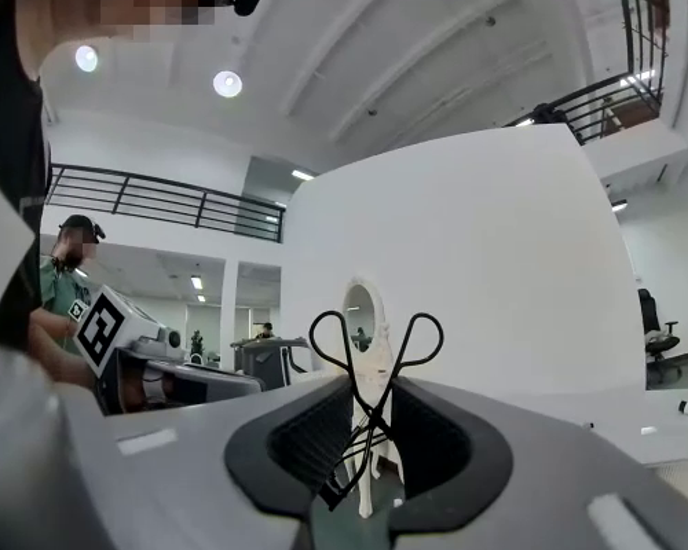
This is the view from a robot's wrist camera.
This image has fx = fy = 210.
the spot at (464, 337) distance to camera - 37in
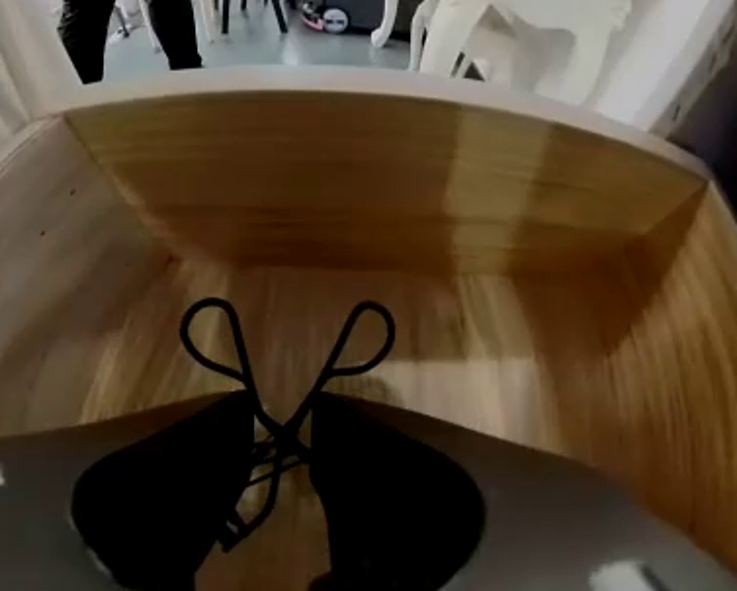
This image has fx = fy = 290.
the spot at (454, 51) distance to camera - 20in
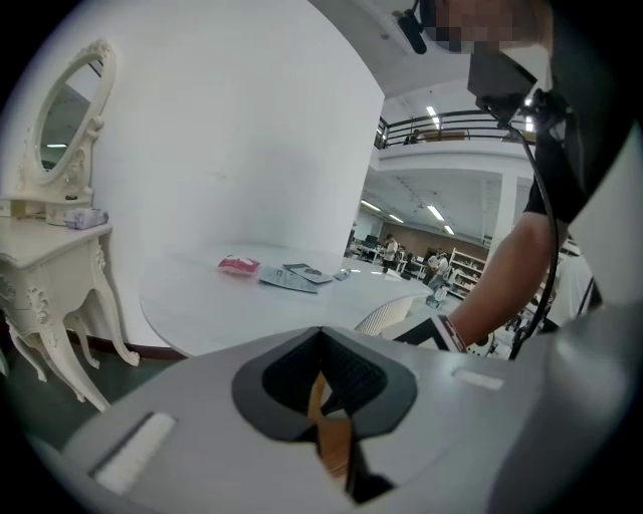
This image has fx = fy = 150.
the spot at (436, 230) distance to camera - 174in
